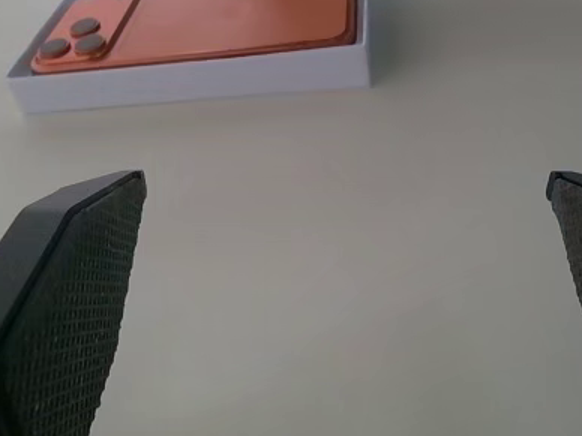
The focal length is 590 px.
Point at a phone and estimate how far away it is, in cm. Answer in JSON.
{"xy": [288, 9], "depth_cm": 28.2}
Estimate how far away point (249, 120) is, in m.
0.265
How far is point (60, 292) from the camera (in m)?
0.068
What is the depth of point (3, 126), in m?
0.297
